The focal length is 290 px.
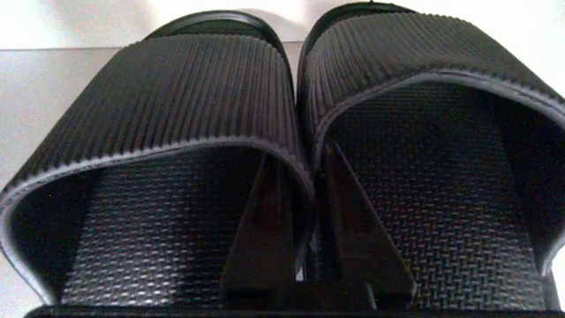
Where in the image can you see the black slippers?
[177, 115]

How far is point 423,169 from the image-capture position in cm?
19.1

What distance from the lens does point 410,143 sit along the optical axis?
0.20m
